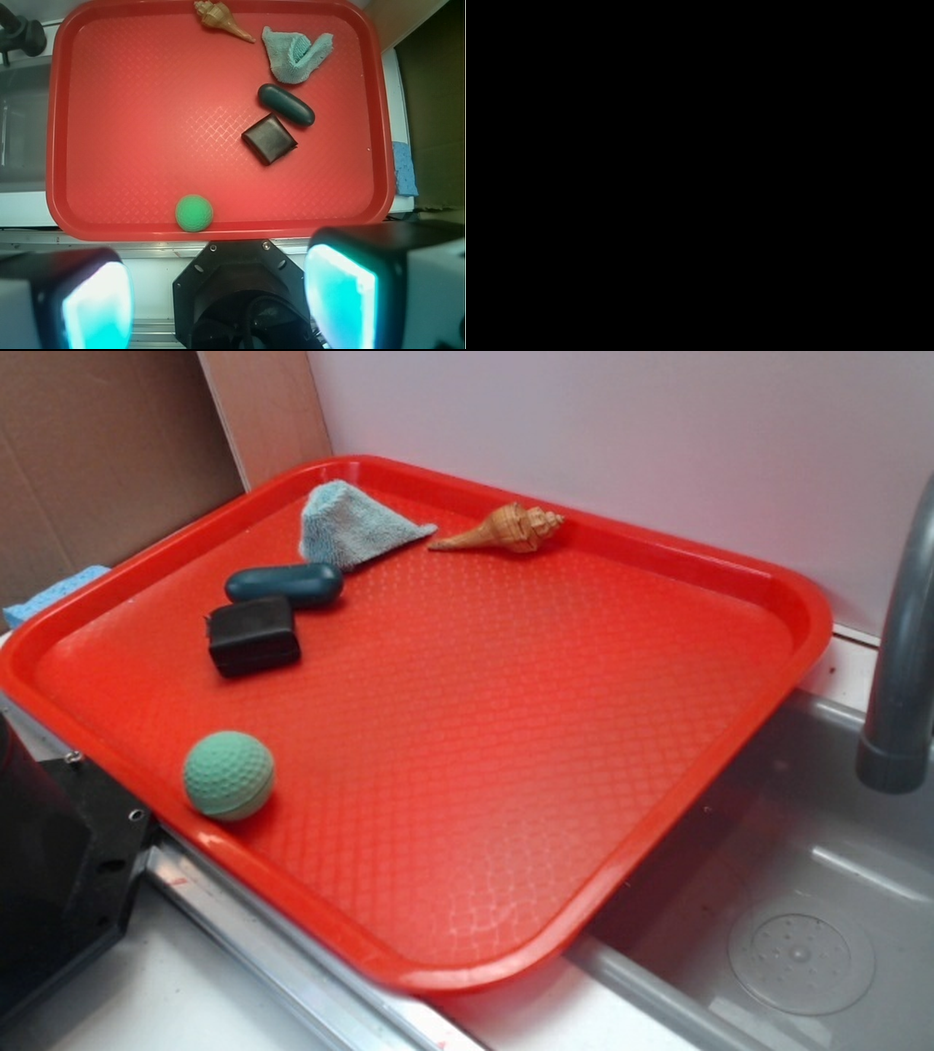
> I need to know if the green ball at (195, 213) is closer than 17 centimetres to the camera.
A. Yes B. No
B
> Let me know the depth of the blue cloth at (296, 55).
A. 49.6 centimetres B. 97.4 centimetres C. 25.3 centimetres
C
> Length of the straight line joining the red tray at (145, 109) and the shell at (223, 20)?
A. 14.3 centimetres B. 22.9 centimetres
A
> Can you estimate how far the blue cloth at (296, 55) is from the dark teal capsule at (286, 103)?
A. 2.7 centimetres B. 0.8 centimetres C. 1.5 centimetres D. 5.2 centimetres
D
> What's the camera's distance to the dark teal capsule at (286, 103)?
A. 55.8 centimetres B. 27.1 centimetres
B
